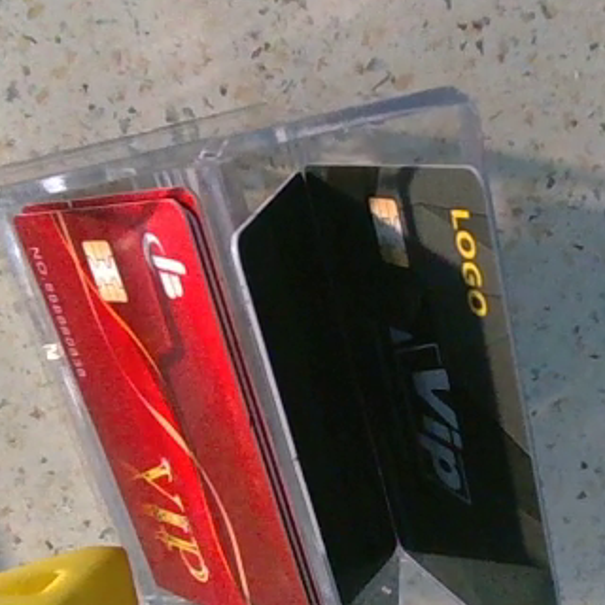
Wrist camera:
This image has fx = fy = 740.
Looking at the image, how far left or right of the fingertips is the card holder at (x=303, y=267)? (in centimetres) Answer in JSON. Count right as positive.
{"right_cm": -1.5}
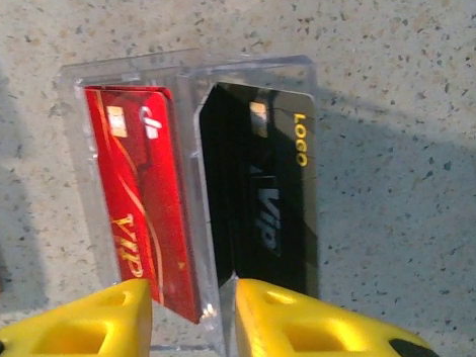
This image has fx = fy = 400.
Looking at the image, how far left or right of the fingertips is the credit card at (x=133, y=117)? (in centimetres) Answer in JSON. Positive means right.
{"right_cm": -2.0}
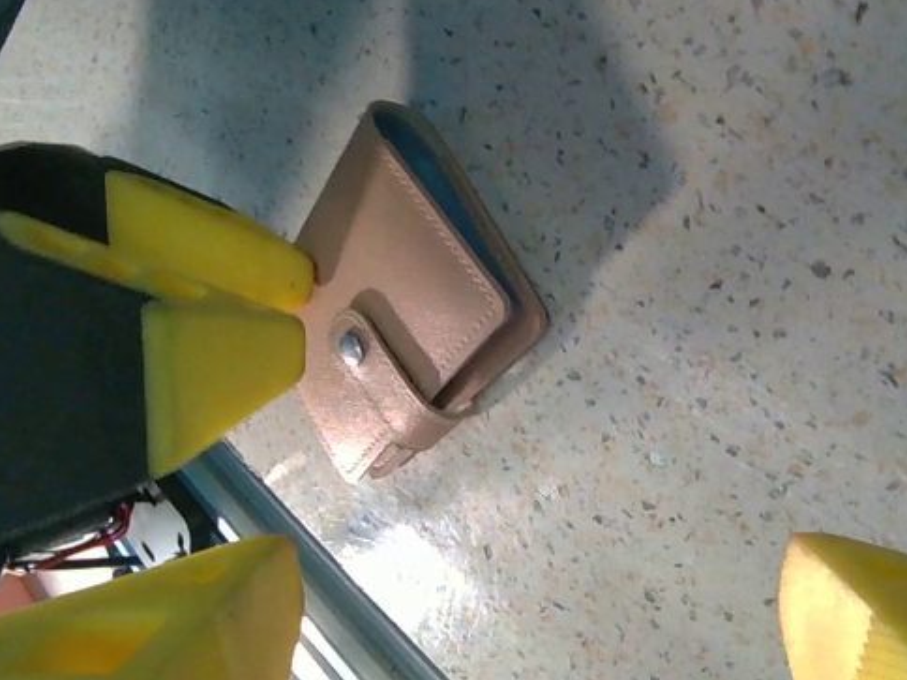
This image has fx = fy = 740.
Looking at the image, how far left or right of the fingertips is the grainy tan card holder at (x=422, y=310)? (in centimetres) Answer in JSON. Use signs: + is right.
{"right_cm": -3.0}
